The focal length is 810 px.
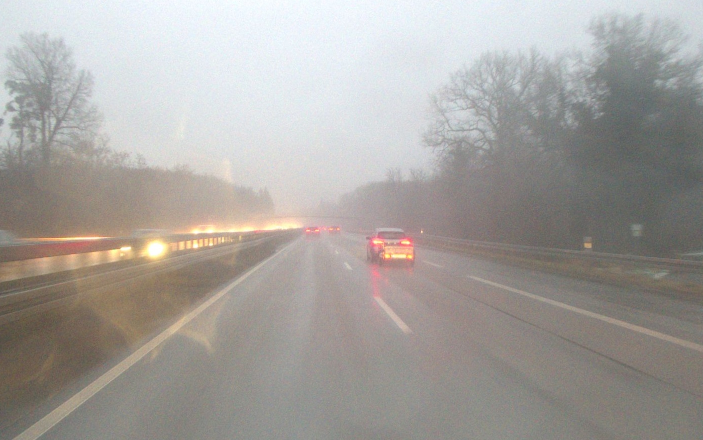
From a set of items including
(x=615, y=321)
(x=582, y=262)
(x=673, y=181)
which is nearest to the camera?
(x=615, y=321)

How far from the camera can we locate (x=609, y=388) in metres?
8.05

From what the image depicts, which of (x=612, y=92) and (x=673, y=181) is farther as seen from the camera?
(x=673, y=181)

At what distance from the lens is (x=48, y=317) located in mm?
12559

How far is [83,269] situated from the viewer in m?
13.3

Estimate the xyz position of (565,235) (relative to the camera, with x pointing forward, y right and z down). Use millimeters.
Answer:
(31221, 8162, 561)

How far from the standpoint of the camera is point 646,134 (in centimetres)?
6155

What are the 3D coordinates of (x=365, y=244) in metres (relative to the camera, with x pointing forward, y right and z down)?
(31.99, 0.53, 0.93)

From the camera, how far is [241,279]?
76.4ft

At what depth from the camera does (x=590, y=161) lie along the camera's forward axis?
199ft

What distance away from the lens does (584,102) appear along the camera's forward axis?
61.1m

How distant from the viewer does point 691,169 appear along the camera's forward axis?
237 feet

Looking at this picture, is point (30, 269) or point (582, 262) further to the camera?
point (582, 262)

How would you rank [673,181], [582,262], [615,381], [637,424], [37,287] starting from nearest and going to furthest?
[637,424] → [615,381] → [37,287] → [582,262] → [673,181]

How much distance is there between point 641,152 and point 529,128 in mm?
8906

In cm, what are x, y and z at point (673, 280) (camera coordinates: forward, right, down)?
(2499, 980, 175)

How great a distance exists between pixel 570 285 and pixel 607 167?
106ft

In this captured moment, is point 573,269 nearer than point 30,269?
No

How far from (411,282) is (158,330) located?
20876 millimetres

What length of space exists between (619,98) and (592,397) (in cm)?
5611

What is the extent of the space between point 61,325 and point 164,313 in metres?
3.02

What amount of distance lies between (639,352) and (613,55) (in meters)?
51.9

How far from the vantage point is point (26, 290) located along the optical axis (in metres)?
10.5
